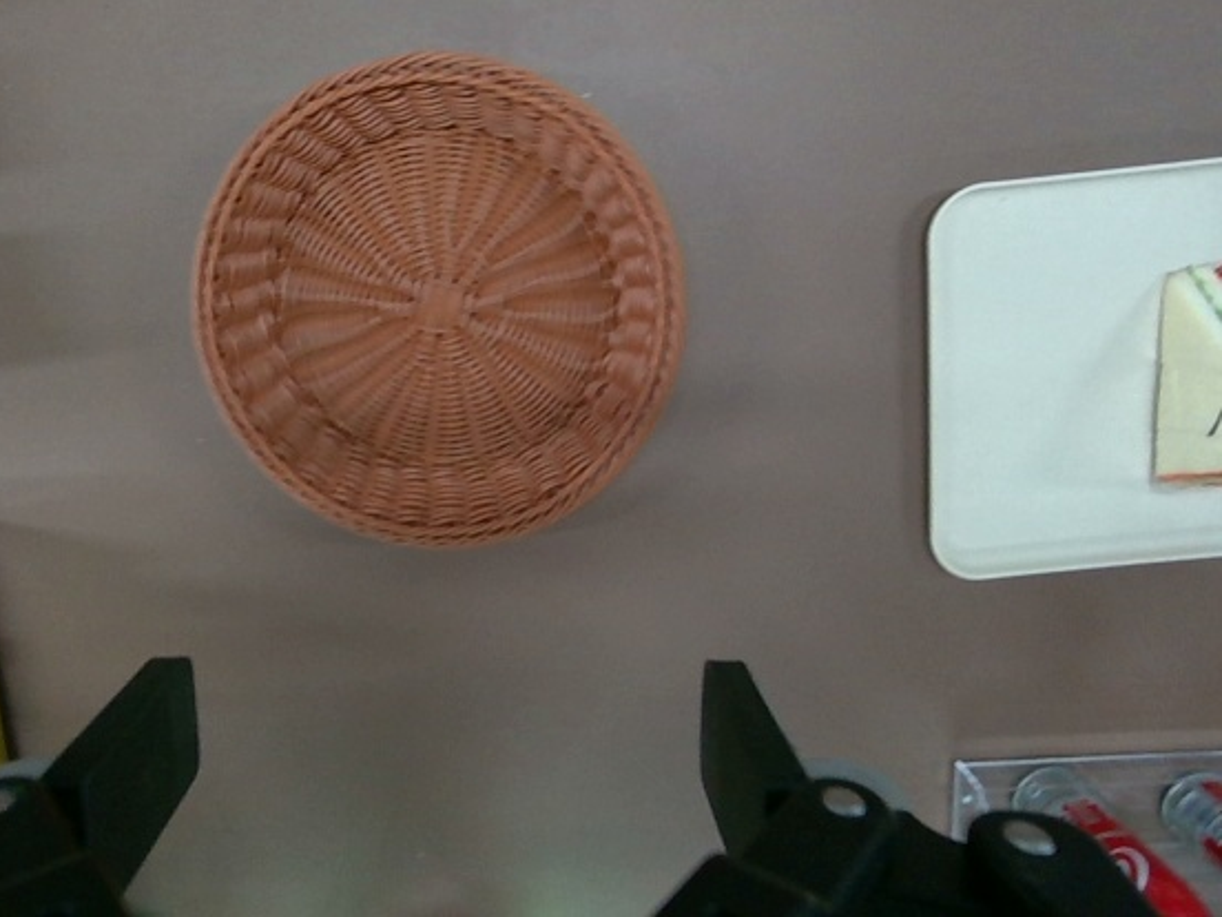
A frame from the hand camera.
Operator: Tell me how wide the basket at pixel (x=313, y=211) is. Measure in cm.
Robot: 28.7 cm
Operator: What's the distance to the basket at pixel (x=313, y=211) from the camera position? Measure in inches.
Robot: About 21.2 in from the camera.
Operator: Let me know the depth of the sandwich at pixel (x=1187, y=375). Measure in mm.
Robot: Close to 560 mm.
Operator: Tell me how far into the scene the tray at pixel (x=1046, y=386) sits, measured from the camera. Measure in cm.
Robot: Somewhere near 56.4 cm.
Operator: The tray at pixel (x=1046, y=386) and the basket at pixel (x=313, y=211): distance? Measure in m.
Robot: About 0.491 m, straight-line.
